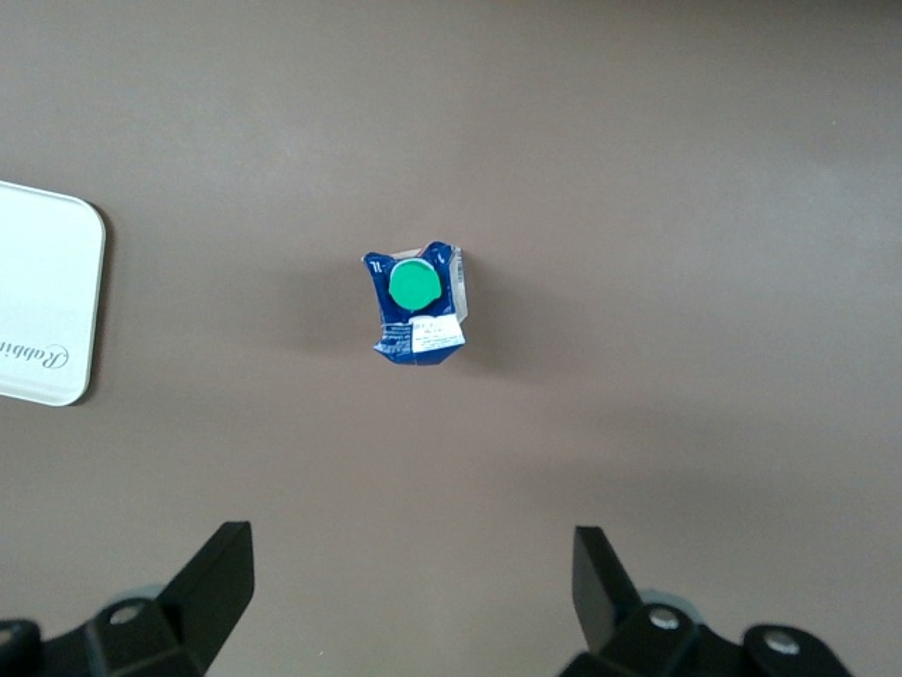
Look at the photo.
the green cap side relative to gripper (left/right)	left
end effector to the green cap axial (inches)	8
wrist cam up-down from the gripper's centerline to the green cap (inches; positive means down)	-3
